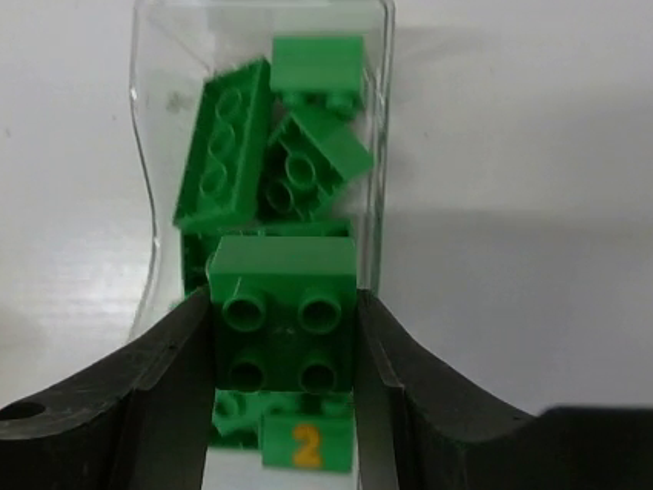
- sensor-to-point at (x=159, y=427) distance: 8.7 cm
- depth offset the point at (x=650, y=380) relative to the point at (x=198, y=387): 11.0 cm
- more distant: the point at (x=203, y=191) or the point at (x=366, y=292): the point at (x=203, y=191)
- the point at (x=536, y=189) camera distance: 23.1 cm
